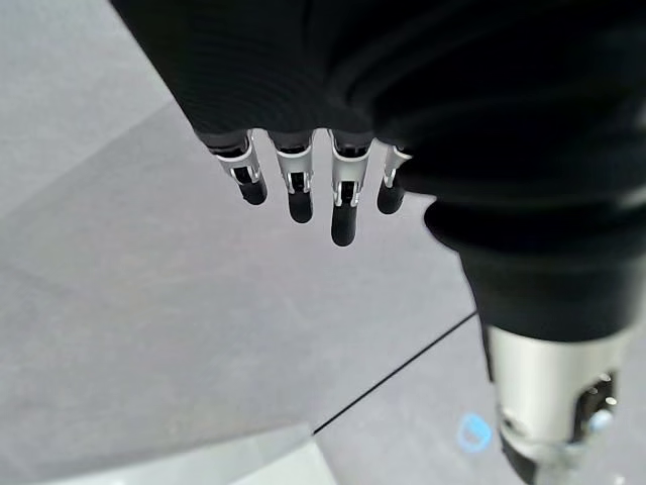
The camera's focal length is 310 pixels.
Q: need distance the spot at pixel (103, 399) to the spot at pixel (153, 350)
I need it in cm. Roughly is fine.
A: ~13 centimetres
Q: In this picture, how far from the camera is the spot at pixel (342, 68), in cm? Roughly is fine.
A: ~6 centimetres
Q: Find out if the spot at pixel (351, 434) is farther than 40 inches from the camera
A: No
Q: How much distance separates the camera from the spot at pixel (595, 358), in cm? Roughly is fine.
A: ~7 centimetres
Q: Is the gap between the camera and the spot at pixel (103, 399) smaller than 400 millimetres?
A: No
